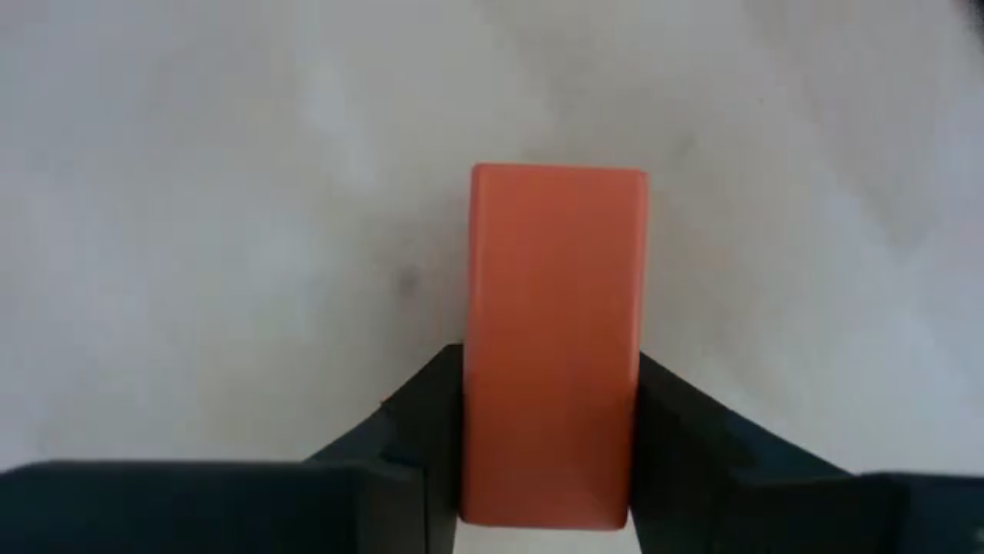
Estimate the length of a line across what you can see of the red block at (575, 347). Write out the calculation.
Real size ≈ 2.9 cm
Edge pixels: (464, 343), (639, 350)
Size in pixels = √((639 - 464)² + (350 - 343)²) = 175 px
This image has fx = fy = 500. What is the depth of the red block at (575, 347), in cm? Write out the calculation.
Depth = focal length × real size / size in pixels = 500 × 2.9 / 175 = 8.3 cm
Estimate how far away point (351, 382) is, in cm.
11.5
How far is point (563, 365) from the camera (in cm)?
8.2
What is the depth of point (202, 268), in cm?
11.1
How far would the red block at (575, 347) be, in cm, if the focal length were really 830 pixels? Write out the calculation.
Depth = focal length × real size / size in pixels = 830 × 2.9 / 175 = 13.8 cm
